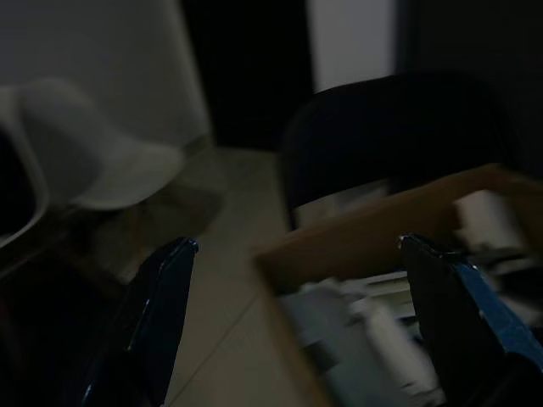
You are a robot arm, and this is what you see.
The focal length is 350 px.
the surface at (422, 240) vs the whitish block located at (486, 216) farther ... the whitish block located at (486, 216)
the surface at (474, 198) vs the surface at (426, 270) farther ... the surface at (474, 198)
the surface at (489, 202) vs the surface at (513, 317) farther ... the surface at (489, 202)
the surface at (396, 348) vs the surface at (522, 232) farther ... the surface at (522, 232)
